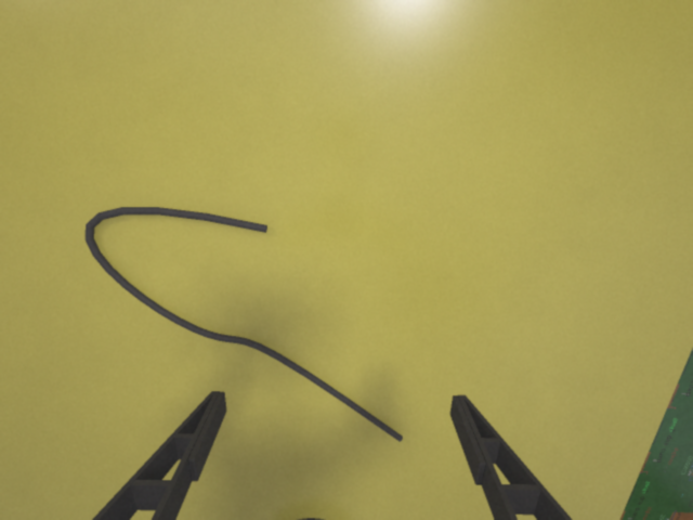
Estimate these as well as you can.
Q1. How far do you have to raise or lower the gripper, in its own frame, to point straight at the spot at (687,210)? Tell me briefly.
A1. Target offset 5.8 cm up.

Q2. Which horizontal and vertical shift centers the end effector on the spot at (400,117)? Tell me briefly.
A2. Approximately 3.8 cm right and 11.8 cm up.

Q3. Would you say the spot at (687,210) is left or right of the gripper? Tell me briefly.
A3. My answer: right.

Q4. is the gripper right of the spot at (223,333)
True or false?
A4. True

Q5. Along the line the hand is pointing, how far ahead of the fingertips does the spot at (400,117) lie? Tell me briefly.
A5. The spot at (400,117): 12.0 cm.

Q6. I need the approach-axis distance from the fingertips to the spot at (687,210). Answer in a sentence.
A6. I'd say 11.9 cm.

